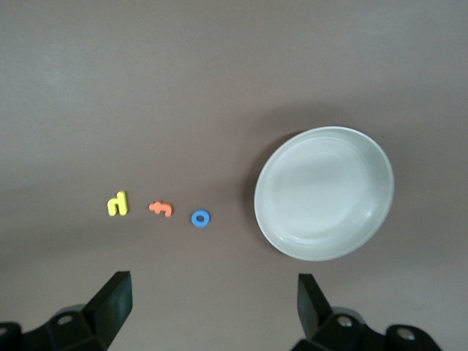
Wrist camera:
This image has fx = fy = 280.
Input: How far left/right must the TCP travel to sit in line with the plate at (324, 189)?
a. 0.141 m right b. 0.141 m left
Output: a
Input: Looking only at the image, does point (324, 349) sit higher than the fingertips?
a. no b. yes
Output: a
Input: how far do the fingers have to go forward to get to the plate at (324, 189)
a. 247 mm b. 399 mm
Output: a
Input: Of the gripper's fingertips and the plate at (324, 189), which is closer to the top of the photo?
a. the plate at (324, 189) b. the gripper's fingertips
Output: a
